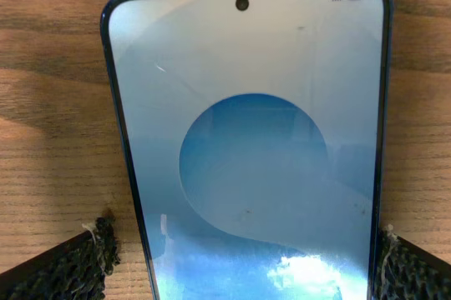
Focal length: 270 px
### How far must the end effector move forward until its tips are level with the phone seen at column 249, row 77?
1.0 cm

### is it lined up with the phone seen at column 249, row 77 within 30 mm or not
no

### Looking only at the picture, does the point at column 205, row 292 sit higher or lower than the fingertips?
lower

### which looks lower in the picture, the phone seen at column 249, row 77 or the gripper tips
the gripper tips

